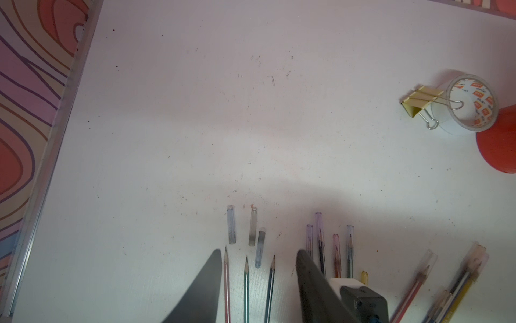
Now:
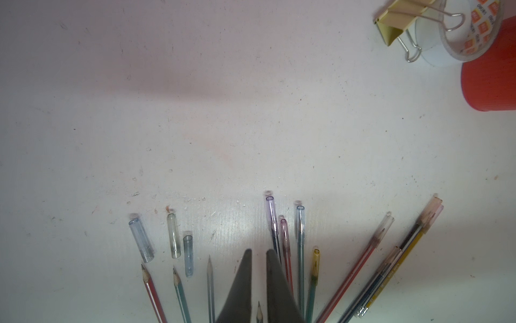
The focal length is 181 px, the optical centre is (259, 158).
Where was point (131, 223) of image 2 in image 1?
[227, 211]
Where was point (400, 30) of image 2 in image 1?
[419, 108]
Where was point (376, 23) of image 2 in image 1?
[402, 103]
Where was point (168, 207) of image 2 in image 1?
[252, 205]
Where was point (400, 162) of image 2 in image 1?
[435, 204]
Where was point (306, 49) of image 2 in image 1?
[354, 115]
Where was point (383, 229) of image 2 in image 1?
[428, 266]
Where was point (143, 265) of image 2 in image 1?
[227, 247]
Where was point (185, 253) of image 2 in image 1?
[257, 246]
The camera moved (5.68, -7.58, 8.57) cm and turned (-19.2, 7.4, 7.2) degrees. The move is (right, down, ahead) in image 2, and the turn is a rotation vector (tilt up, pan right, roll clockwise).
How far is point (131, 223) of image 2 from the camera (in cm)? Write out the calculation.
Same point in image 1: (227, 211)
Lens distortion: small
Corrected for the turn = (227, 211) rotated by (19.2, -7.4, -7.2) degrees = (207, 155)
Disparity in x = 207 - 131 = 76 px
Pixels from centre = 207 - 259 = -52 px
Depth = (focal length * move right - pixels from centre * move ahead) / disparity = (181 * 5.68 - (-52) * 8.57) / 76 = (1028.08 - (-445.64)) / 76 = 1473.72 / 76 = 19.4 cm
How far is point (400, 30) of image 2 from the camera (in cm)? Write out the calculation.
Same point in image 1: (419, 108)
Lens distortion: small, but non-square pixels can throw off triangulation
Depth by eye ≈ 19.3 cm
